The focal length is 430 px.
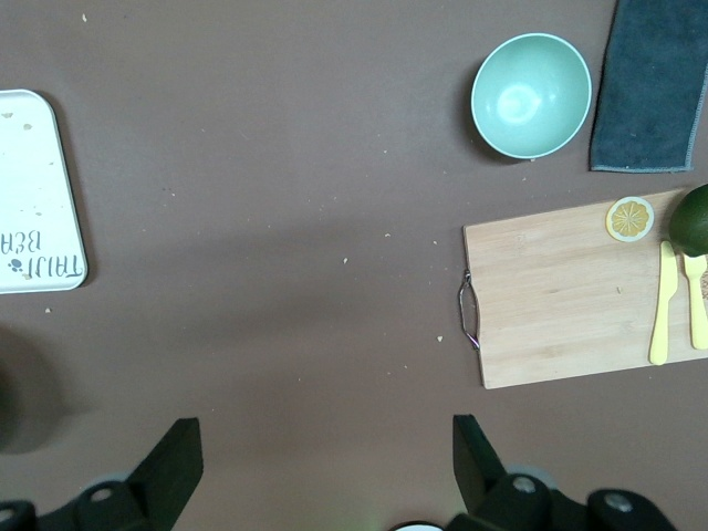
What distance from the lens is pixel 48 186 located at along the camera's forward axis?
1.876ft

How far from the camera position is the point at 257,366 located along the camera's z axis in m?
0.624

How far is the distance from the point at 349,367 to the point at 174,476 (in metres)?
0.502

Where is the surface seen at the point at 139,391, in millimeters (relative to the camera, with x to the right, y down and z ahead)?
(-326, 187, 641)

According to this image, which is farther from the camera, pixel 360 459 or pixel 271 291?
pixel 360 459

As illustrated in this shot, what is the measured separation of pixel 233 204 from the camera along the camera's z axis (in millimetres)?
571

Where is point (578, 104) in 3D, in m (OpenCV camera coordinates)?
(0.255, -0.187, 0.489)

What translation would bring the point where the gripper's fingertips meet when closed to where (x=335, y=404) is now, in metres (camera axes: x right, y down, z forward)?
(-0.020, 0.143, 0.469)

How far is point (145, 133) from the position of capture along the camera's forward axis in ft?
1.822

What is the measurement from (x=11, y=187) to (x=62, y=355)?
248 millimetres

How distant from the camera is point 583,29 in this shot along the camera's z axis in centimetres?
50.9

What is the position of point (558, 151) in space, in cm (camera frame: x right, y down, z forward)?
(25.6, -14.8, 54.1)

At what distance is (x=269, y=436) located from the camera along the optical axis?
2.133ft

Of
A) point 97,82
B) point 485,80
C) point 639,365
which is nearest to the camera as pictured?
point 485,80

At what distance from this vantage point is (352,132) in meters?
0.545

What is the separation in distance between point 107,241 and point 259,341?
0.251 metres

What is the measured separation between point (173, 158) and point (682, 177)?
659 mm

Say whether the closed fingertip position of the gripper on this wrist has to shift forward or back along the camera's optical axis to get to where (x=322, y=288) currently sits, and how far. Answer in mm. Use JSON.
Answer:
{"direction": "forward", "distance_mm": 430}

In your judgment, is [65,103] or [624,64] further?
[65,103]

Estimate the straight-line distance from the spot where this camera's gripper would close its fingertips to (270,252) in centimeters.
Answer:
44.1

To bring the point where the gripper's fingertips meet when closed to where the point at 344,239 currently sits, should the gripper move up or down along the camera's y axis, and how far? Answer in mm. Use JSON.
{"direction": "up", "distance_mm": 97}

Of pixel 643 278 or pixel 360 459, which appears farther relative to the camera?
pixel 360 459

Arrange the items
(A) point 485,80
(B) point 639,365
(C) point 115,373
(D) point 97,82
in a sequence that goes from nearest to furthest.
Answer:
(A) point 485,80, (D) point 97,82, (B) point 639,365, (C) point 115,373

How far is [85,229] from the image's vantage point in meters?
0.588

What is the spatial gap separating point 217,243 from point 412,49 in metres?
0.355

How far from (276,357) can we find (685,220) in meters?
0.552

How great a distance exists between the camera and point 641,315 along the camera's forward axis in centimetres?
57.3
